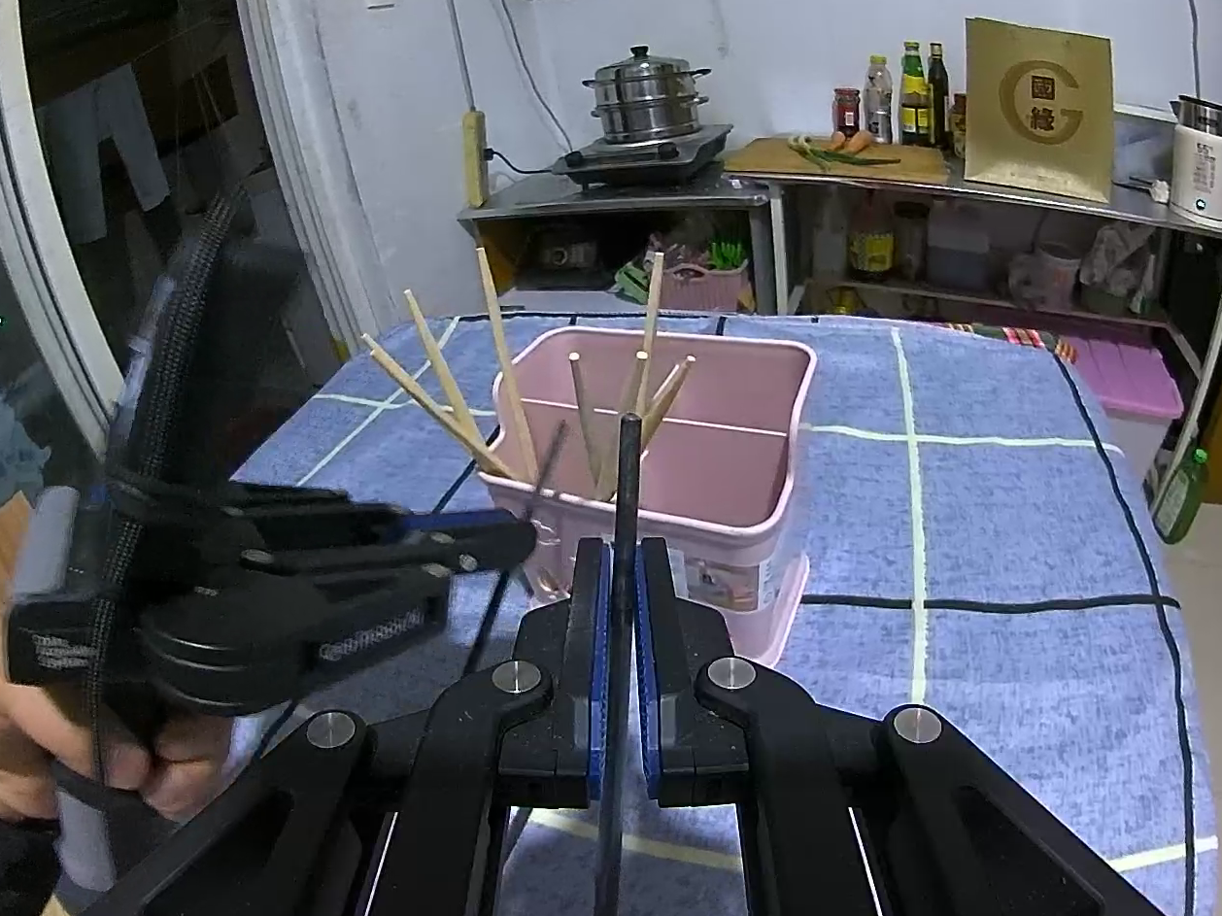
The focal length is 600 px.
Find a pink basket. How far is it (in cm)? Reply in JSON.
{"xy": [692, 288], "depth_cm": 126.4}
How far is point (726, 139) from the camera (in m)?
1.461
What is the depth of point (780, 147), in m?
1.187
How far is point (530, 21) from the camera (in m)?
1.464
